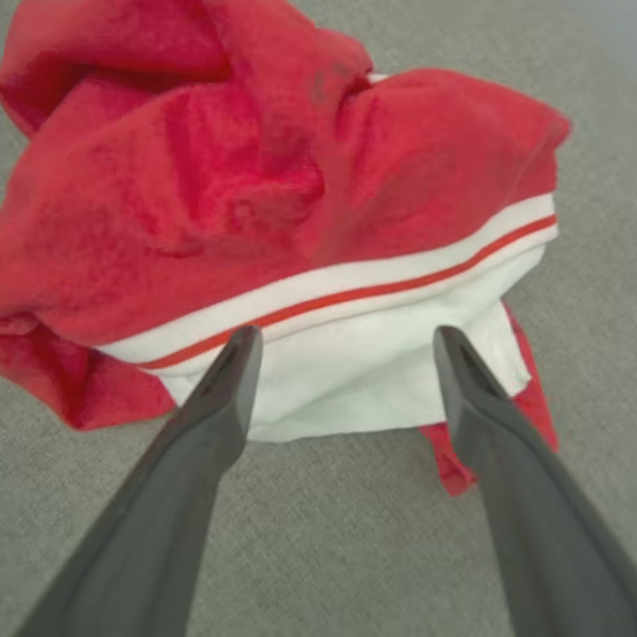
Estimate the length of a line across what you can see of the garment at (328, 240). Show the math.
Real size ≈ 16.0 cm
Opposite edges: (8, 185), (526, 274)
Size in pixels = √((526 − 8)² + (274 − 185)²) = 526 px
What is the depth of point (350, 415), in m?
0.15
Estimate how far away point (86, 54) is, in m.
0.12
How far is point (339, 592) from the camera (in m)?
0.17
